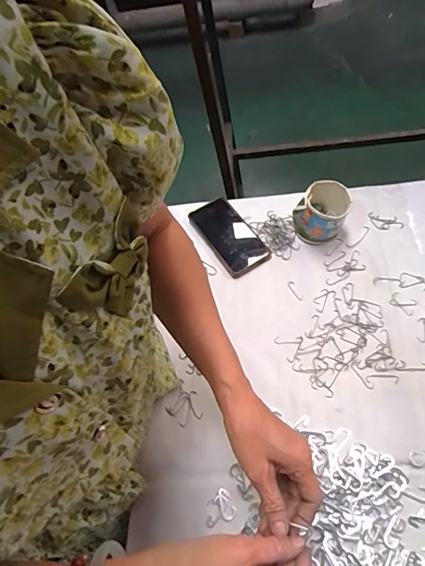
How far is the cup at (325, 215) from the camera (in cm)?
66.5
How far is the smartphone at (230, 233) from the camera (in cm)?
70.6
